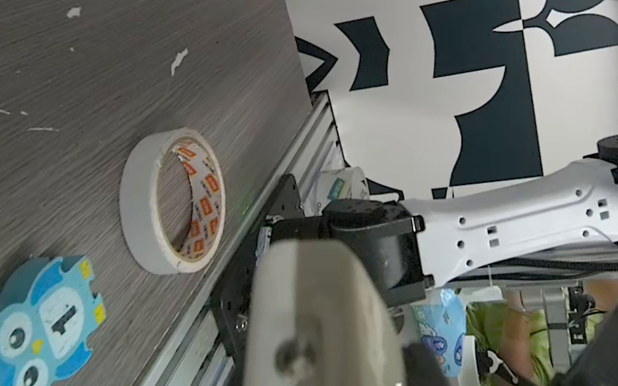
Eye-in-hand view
The spot at pixel <66, 175> is at a depth of 12 inches.
In this photo, of the spot at pixel <50, 294> and the spot at pixel <201, 183>, the one closer to the camera is the spot at pixel <50, 294>.
Seen from the camera, of the spot at pixel <54, 253> and the spot at pixel <593, 280> the further one is the spot at pixel <593, 280>.
